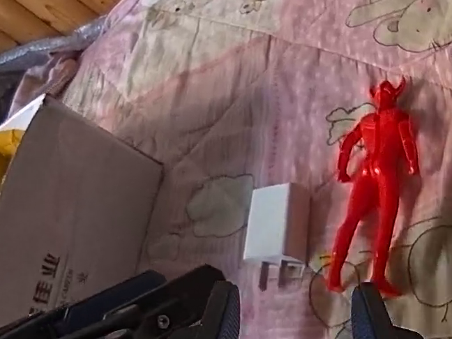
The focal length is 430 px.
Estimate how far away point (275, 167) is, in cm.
27.4
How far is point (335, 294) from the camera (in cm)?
21.0
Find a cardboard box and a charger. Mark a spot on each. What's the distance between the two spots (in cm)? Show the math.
Cardboard box: pixel (72, 224), depth: about 27.2 cm
Charger: pixel (273, 234), depth: about 22.7 cm
Difference in the image plane: about 14.2 cm
Depth difference = 27.2 - 22.7 = 4.5 cm
Straight-line distance = sqrt(difference in the image plane^2 + depth difference^2) = sqrt(14.2^2 + 4.5^2) = 14.9 cm
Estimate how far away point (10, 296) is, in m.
0.23
